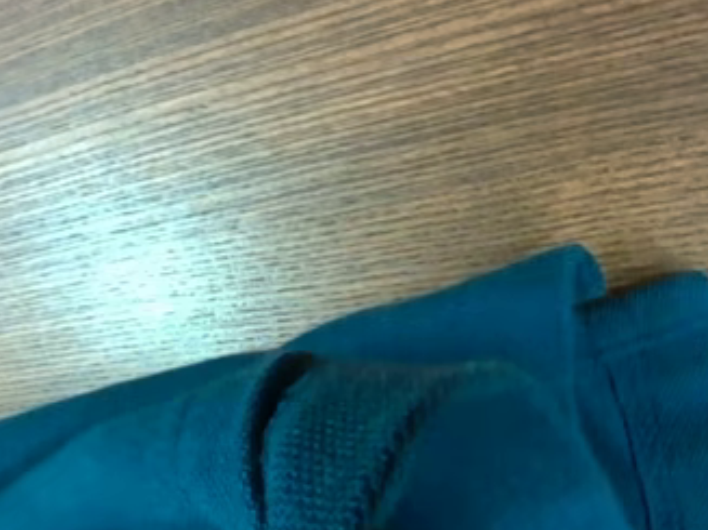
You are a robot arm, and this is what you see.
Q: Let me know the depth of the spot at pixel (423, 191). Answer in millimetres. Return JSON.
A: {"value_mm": 171}
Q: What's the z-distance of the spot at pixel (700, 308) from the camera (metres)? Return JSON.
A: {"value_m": 0.148}
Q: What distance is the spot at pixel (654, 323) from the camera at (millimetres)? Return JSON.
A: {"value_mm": 150}
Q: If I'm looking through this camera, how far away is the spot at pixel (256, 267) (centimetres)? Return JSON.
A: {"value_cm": 18.8}
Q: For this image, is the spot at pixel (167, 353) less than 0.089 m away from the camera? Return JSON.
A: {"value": false}
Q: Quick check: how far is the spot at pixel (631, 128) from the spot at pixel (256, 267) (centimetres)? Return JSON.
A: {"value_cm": 9.7}
